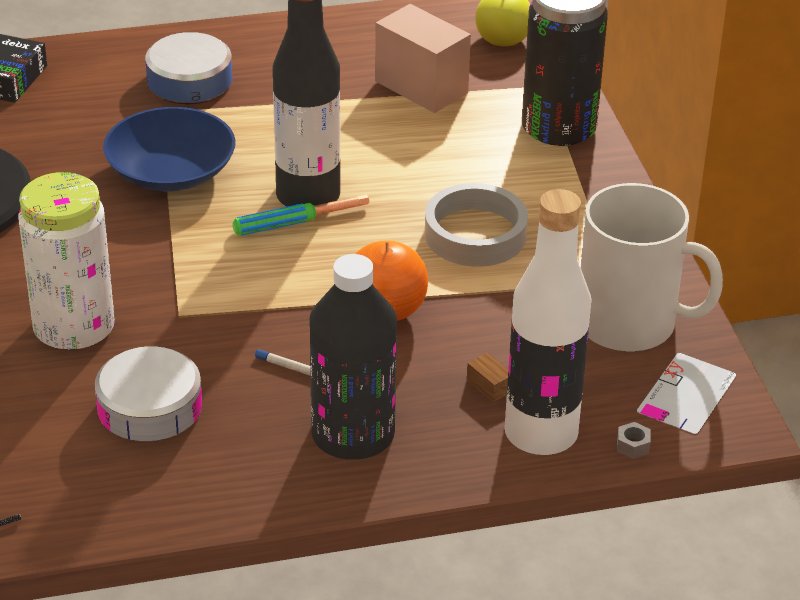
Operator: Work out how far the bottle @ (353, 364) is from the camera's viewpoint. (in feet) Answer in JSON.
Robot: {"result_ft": 5.1}
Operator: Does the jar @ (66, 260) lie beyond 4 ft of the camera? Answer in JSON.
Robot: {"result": true}
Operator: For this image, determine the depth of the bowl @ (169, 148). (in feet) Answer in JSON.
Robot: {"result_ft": 6.3}
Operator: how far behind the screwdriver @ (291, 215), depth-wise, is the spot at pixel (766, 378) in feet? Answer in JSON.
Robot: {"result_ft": 3.7}
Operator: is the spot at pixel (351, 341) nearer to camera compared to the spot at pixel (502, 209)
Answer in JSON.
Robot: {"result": true}
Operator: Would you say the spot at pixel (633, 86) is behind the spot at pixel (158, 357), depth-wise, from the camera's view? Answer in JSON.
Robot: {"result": true}
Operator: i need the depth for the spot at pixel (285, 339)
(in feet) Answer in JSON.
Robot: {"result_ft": 5.6}
